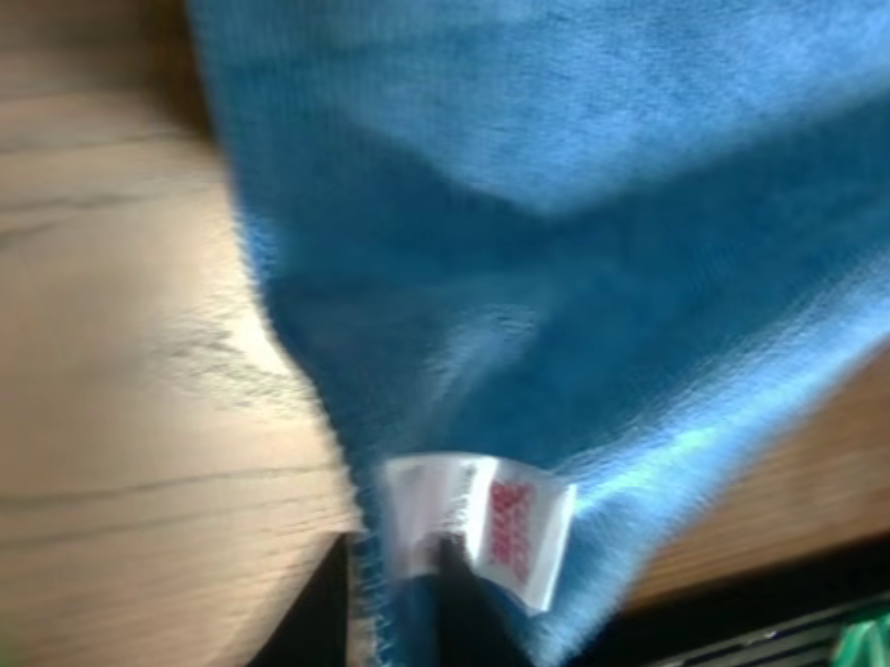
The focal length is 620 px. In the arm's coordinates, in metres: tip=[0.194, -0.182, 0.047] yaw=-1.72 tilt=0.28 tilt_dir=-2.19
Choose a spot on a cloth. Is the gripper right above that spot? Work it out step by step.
Cloth: pixel (607, 208)
Where the gripper would land: (319, 348)
Gap right in the picture ≈ 0.063 m
Gap up in the picture ≈ 0.033 m
Picture right, in the arm's axes = (cos(yaw), sin(yaw)) = (cos(-1.72), sin(-1.72)) = (-0.149, -0.989)
Picture up, in the arm's axes = (-sin(yaw), cos(yaw)) = (0.989, -0.149)
Move = gap right × picture right + gap up × picture up = 0.063 × (-0.149, -0.989) + 0.033 × (0.989, -0.149) = (0.023, -0.067) m
New position = tip + move = (0.194, -0.182) + (0.023, -0.067) = (0.217, -0.249) m
Distance to move = √(0.023² + (-0.067)²) = 0.071 m
Lined up (within 0.02 m)? 0.071 ≥ 0.02, so no
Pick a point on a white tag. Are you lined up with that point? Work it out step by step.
White tag: pixel (493, 525)
Where the gripper would land: (319, 348)
Gap right in the picture ≈ 0.018 m
Gap up in the picture ≈ 0.005 m (measured parallel to the ground, though from here the point appears below the landing spot)
Picture right, in the arm's axes = (cos(yaw), sin(yaw)) = (cos(-1.72), sin(-1.72)) = (-0.149, -0.989)
Picture up, in the arm's axes = (-sin(yaw), cos(yaw)) = (0.989, -0.149)
Move = gap right × picture right + gap up × picture up = 0.018 × (-0.149, -0.989) + 0.005 × (0.989, -0.149) = (0.002, -0.019) m
New position = tip + move = (0.194, -0.182) + (0.002, -0.019) = (0.196, -0.201) m
Distance to move = √(0.002² + (-0.019)²) = 0.019 m
Lined up (within 0.02 m)? 0.019 < 0.02, so yes
